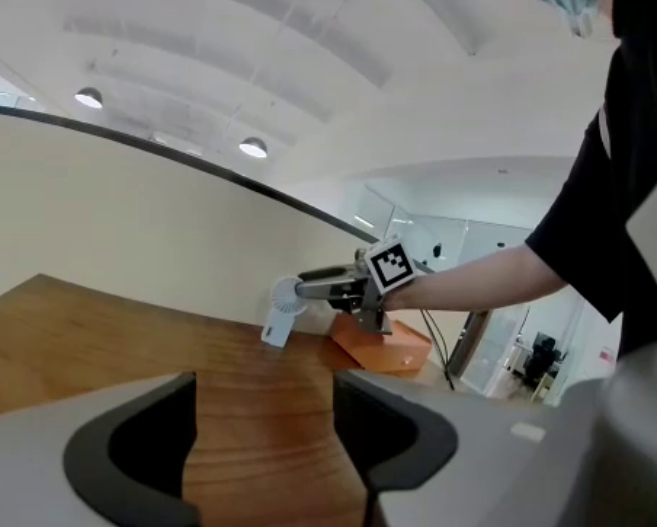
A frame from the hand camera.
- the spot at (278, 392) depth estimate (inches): 10.2
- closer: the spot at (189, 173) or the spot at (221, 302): spot at (189, 173)
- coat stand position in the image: not in the image
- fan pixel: (281, 310)
